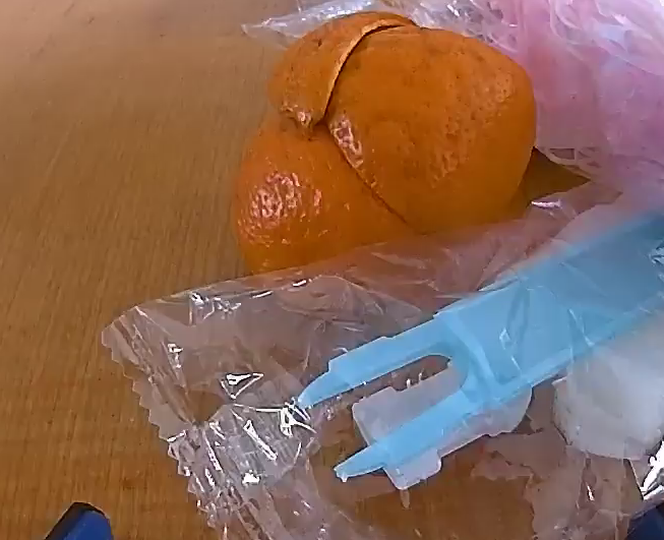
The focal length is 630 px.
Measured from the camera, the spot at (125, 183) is 19.3 cm away.
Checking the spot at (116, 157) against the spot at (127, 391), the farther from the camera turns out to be the spot at (116, 157).
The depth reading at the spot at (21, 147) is 21.4 cm.
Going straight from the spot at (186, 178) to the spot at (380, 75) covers 9.2 cm.
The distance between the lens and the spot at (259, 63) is 23.9 cm.
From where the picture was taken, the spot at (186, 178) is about 19.3 cm away.
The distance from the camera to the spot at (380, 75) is 11.9 cm.
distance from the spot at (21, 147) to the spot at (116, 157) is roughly 4.5 cm
